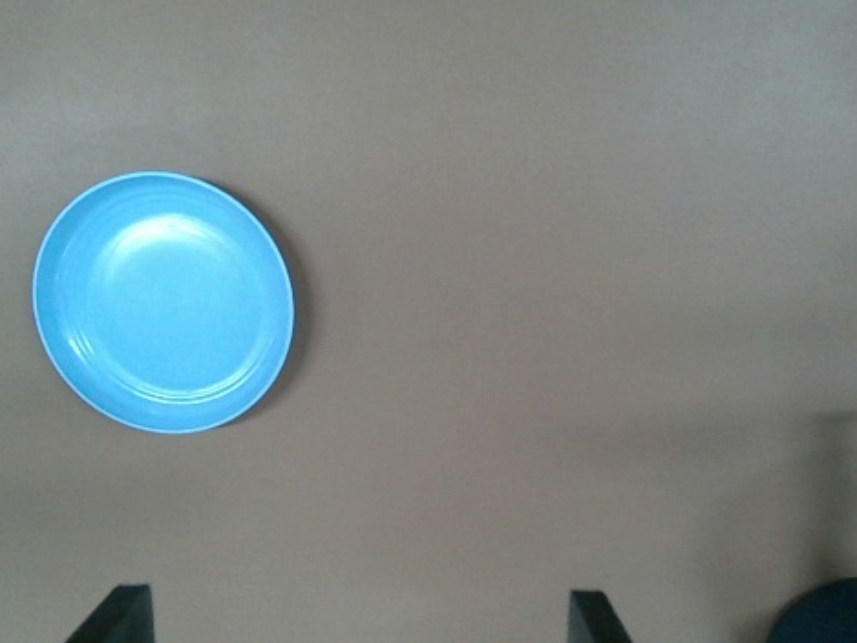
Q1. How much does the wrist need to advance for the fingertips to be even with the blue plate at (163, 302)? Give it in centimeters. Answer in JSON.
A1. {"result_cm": 39.5}

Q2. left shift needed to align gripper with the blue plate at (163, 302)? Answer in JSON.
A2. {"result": true}

